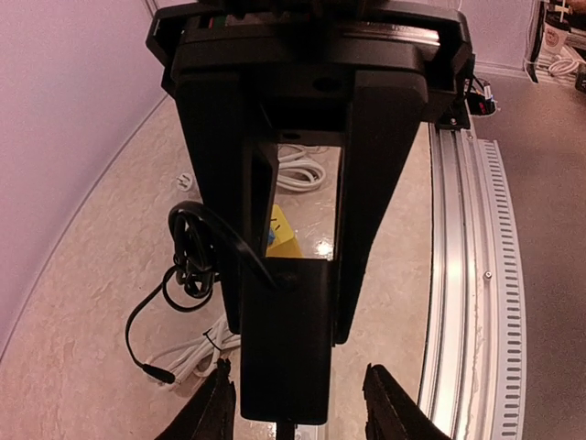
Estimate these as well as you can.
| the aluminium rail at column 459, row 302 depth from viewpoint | 352 millimetres |
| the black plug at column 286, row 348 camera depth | 83 millimetres |
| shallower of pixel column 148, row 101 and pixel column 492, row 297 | pixel column 492, row 297 |
